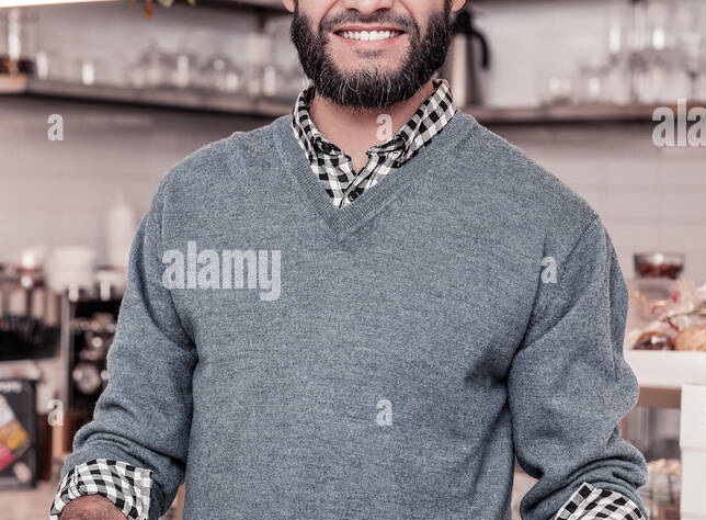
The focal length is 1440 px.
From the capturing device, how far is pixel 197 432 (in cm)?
144

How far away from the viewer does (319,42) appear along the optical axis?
1379 millimetres

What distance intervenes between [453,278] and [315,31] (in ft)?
0.88

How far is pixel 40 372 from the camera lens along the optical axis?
356cm

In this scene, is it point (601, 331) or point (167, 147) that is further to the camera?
point (167, 147)

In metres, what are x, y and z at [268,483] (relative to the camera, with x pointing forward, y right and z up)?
(1.36, -0.08, -0.21)

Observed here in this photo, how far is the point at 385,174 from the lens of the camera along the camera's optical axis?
1434mm

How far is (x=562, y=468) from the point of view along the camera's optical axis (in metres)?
1.37

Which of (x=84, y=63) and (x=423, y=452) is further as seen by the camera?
(x=84, y=63)

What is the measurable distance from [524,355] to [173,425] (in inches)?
14.4

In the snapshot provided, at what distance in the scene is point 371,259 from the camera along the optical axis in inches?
54.6

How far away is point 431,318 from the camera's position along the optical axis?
1.36 m

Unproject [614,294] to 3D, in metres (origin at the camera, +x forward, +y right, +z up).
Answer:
(1.53, 0.27, -0.04)

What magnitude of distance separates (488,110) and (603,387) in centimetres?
376

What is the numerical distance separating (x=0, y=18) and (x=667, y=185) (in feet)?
7.85

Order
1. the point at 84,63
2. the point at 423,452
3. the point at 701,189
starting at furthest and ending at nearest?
the point at 701,189, the point at 84,63, the point at 423,452

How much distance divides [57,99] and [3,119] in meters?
0.18

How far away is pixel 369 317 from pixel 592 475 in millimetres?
255

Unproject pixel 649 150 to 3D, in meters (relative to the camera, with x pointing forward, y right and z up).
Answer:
(5.21, 1.04, 0.38)

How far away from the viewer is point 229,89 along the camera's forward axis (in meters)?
4.68

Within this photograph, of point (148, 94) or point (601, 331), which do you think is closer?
point (601, 331)

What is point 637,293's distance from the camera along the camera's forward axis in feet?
8.69

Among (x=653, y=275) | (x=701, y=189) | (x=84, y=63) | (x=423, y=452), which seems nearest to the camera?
(x=423, y=452)
